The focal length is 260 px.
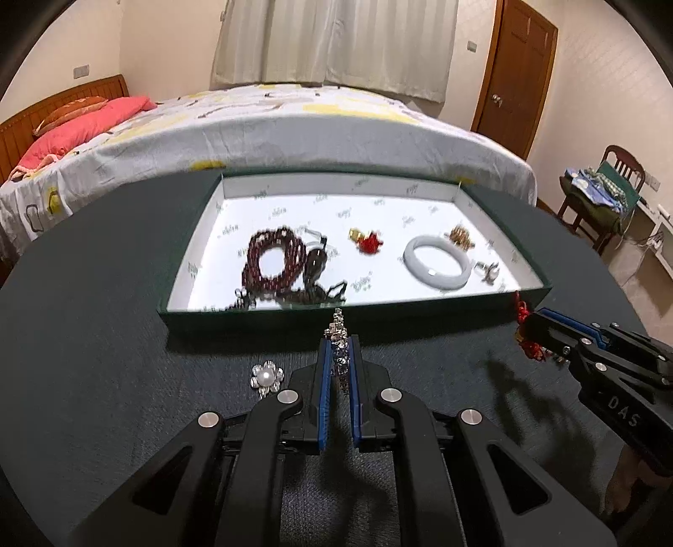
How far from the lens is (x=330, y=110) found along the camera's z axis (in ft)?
1.538

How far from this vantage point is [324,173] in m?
0.295

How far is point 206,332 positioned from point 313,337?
0.071 metres

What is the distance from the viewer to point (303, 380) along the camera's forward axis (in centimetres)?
8.9

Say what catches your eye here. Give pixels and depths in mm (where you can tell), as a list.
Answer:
- green tray [257,314]: 138 mm
- dark tabletop [84,358]
- pearl flower brooch [266,378]: 140 mm

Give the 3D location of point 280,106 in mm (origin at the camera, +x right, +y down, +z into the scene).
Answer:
(-148, -435, 523)

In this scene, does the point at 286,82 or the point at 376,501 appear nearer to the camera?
the point at 376,501

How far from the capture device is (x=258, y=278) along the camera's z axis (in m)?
0.192

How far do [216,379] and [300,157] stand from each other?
1.431ft

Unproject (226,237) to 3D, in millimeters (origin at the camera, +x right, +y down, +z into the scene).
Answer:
(-112, -44, 237)

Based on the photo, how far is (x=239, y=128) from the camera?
1.358ft

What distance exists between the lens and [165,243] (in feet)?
0.755

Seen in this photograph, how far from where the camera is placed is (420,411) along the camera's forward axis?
6.5 cm

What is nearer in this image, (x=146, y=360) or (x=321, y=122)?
(x=146, y=360)

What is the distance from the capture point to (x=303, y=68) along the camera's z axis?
125.2 cm

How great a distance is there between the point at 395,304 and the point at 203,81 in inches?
80.61

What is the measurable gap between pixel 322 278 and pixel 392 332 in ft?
0.234

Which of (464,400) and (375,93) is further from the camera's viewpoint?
(375,93)
